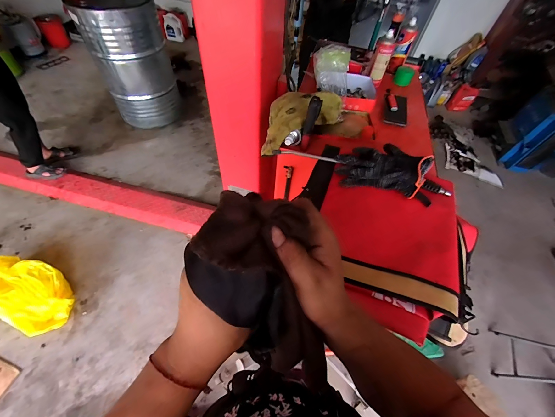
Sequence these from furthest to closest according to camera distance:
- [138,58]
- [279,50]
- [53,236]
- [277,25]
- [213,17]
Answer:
[138,58] → [53,236] → [279,50] → [277,25] → [213,17]

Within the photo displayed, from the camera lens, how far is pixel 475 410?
11.39 inches

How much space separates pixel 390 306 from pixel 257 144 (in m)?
0.658

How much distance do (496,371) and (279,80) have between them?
74.74 inches

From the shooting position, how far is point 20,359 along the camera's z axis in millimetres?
1194

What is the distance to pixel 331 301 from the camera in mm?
215

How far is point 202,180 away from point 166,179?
0.956 ft

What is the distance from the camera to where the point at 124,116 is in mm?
2169

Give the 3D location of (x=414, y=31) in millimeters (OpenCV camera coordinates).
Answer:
(479, -619, 851)

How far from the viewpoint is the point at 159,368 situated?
205 millimetres

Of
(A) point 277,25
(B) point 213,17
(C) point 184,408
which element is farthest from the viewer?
(A) point 277,25

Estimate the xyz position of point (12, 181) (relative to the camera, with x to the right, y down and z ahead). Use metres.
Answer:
(-1.952, -0.196, 1.787)

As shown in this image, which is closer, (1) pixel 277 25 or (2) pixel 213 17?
(2) pixel 213 17

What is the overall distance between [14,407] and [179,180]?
1470mm

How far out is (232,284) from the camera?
6.85 inches

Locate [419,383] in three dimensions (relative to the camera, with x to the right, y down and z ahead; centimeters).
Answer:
(17.4, 21.5, 29.9)

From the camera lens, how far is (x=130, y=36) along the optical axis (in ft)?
5.830

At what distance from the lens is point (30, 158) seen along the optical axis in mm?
1647

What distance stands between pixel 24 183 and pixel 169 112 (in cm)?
121.0

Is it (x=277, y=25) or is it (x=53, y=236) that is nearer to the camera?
(x=277, y=25)

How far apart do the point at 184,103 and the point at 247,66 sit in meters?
2.032

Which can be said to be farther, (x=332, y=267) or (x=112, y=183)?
(x=112, y=183)

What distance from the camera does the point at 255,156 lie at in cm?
91.4
